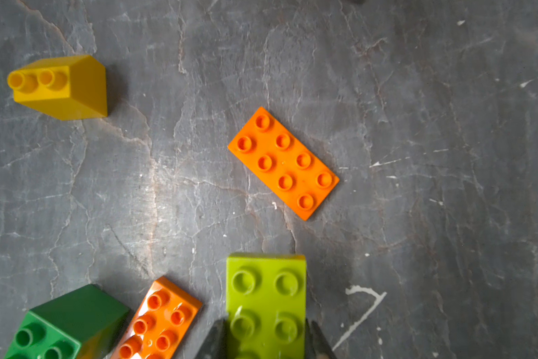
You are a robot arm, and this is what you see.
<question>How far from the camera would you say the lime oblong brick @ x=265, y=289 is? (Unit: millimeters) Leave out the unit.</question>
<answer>86</answer>
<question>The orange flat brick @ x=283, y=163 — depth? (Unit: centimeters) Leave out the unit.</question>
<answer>13.6</answer>
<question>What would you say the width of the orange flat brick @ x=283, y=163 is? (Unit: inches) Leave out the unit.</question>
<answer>1.2</answer>
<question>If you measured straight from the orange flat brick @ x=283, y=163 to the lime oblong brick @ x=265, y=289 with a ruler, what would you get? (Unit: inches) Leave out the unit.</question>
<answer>2.8</answer>
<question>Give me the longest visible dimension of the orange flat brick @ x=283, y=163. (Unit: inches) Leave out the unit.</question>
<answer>2.5</answer>
